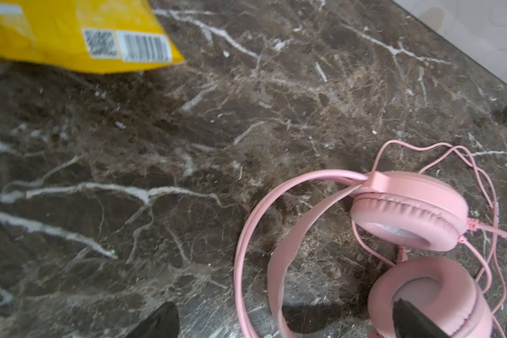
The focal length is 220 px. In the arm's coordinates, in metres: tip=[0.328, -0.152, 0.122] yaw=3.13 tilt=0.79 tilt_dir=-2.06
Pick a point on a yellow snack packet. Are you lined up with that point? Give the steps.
Yellow snack packet: pixel (70, 32)
Where the gripper would land if lowered straight down: (229, 279)
Error right in the picture ≈ -0.112 m
Error up in the picture ≈ 0.145 m
Picture right, in the arm's axes = (cos(yaw), sin(yaw)) = (cos(3.13), sin(3.13)) = (-1.000, 0.012)
Picture up, in the arm's axes = (-sin(yaw), cos(yaw)) = (-0.012, -1.000)
Move = error right × picture right + error up × picture up = -0.112 × (-1.000, 0.012) + 0.145 × (-0.012, -1.000) = (0.110, -0.146) m
Goal = tip + move = (0.328, -0.152) + (0.110, -0.146) = (0.438, -0.298) m
Length of the move = √(0.110² + (-0.146)²) = 0.183 m
Lined up (within 0.02 m)? 0.183 ≥ 0.02, so no
